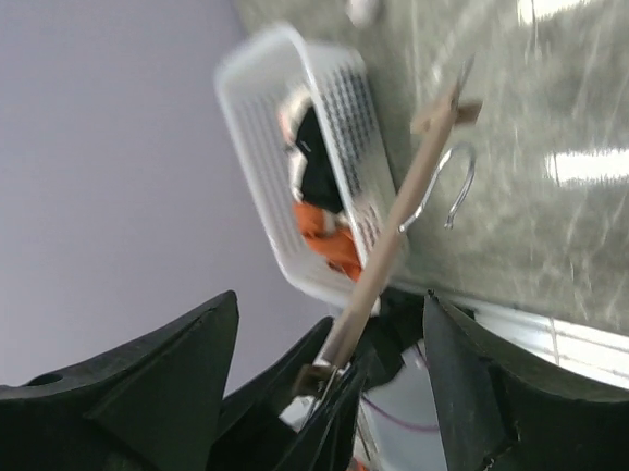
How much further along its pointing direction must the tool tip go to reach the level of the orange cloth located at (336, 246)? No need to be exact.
About 11in

